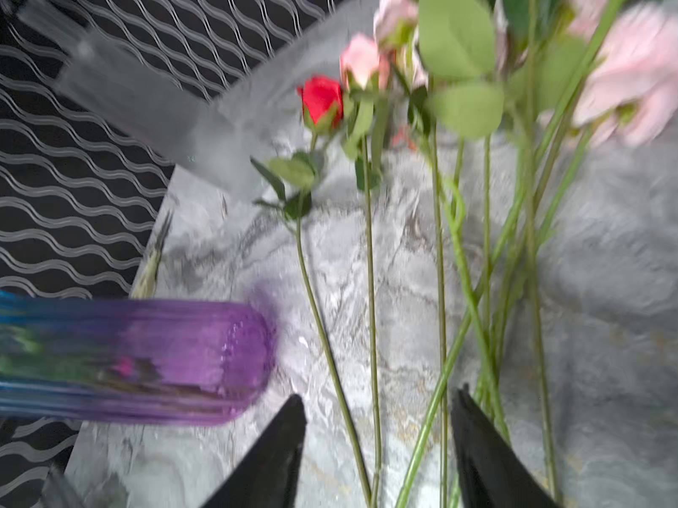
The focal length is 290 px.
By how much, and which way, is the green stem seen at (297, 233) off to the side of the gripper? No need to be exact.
Just about 0.09 meters to the left.
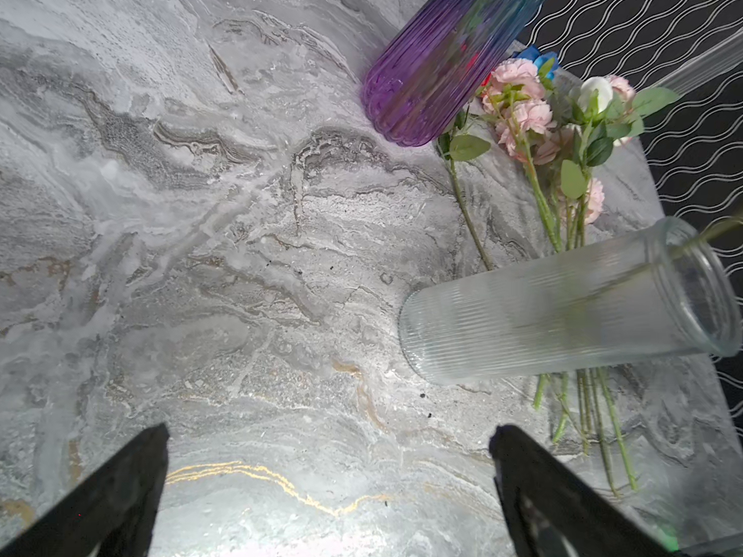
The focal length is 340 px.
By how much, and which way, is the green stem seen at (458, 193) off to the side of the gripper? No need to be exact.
Just about 0.16 meters to the right.
